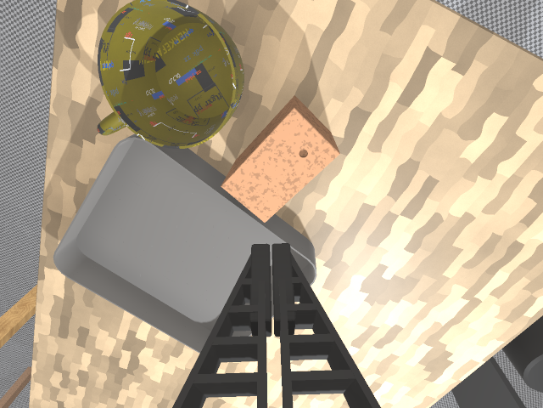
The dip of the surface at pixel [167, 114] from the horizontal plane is 81 degrees.
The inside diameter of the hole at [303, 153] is 6 millimeters.
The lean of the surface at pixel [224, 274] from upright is 90 degrees.
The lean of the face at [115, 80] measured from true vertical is 1 degree.
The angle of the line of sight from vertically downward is 27 degrees.
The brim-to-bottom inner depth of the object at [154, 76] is 71 millimeters.
